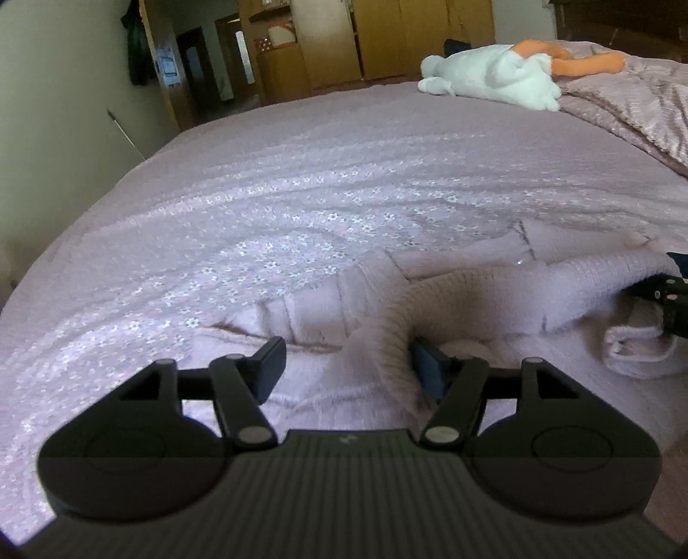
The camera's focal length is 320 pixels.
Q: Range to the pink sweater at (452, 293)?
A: 175 mm.
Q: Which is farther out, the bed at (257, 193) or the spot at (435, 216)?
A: The bed at (257, 193).
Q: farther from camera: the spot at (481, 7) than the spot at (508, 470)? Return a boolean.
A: True
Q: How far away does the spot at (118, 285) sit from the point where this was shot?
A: 337 mm.
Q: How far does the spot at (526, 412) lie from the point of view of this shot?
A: 61 mm.
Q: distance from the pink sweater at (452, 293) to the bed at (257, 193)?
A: 378 mm.
